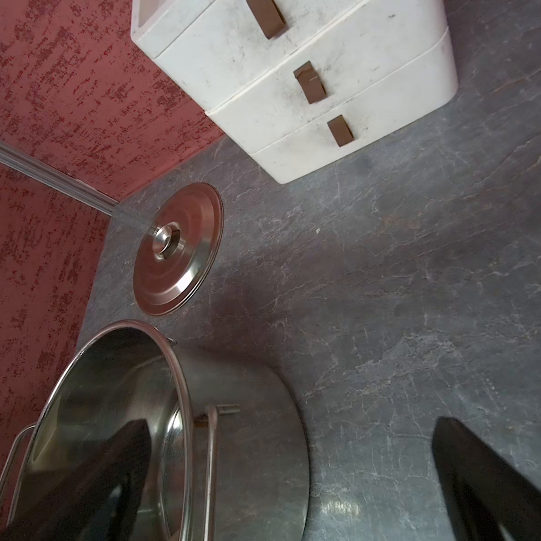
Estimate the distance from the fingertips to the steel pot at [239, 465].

17.8 cm

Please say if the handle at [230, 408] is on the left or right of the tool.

left

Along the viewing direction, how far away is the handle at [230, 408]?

24.8 cm

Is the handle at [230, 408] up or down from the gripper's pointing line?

down

